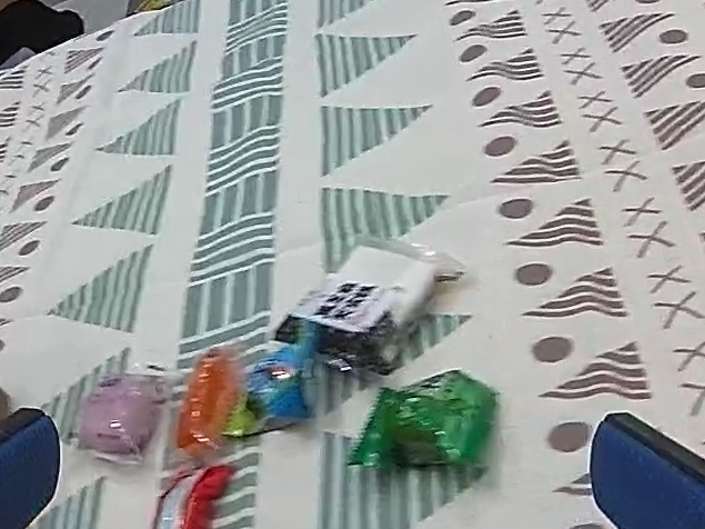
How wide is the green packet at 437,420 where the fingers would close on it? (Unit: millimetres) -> ~35 millimetres
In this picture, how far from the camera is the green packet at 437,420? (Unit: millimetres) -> ~312 millimetres
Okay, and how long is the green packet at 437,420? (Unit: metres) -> ~0.051 metres
